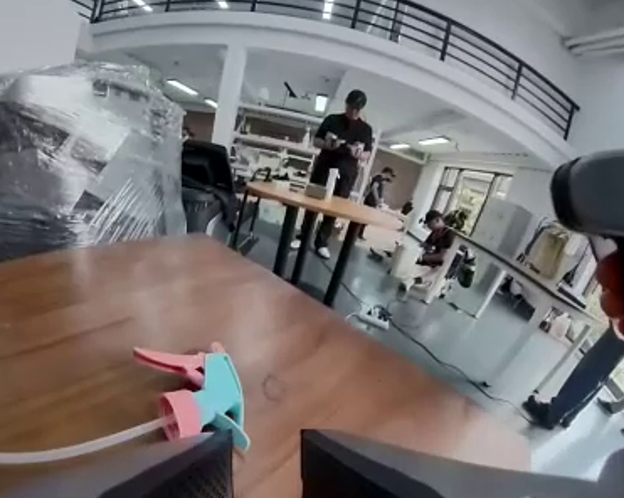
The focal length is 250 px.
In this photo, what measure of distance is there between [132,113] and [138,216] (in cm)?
23.9

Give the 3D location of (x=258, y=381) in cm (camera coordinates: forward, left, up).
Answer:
(18.0, 4.1, -10.5)

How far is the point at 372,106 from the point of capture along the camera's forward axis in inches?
165.80

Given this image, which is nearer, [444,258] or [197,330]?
[197,330]

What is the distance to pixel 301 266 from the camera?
6.378 ft

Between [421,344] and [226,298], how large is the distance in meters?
1.811

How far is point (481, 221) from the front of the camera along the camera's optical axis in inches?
176.18

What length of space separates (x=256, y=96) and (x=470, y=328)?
4236mm

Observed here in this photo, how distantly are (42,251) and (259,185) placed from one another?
1203 millimetres

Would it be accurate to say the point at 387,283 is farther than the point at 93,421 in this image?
Yes

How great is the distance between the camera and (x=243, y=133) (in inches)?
139.09

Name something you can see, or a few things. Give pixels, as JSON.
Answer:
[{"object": "railed balcony", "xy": [320, 0]}]

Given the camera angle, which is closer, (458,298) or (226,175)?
(226,175)

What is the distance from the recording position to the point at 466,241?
213.9cm

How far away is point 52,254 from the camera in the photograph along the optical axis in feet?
0.831

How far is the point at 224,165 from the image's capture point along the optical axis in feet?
4.260

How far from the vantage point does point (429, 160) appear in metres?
4.973

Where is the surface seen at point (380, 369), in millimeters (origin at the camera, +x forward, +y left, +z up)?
(241, -74, -120)
